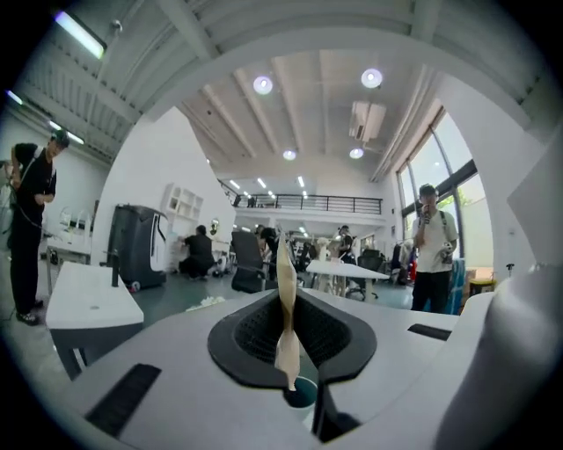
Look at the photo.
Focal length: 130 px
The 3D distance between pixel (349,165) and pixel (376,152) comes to 1.5m.
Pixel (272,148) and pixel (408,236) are 7.3m apart.
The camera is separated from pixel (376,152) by 4.5m.
